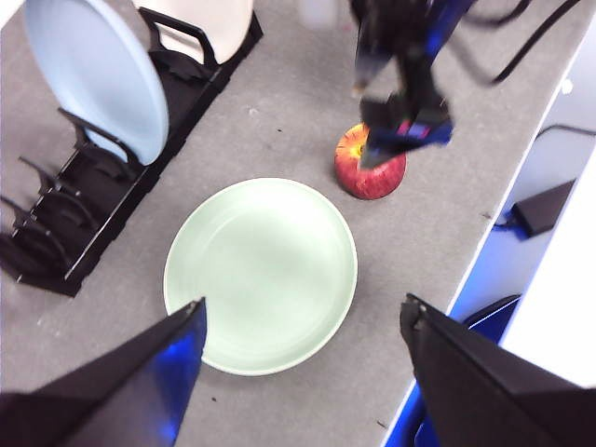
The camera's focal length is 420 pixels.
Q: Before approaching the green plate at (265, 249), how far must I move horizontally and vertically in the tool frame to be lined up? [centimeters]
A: Left: 4.1 centimeters and down: 10.9 centimeters
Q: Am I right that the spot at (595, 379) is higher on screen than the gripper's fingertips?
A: No
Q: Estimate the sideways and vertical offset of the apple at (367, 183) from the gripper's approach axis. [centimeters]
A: Right: 5.9 centimeters and down: 3.2 centimeters
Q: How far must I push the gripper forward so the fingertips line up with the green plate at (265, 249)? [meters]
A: 0.294 meters
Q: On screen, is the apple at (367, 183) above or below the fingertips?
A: Above
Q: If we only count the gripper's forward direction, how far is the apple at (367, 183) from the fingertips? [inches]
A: 10.7 inches
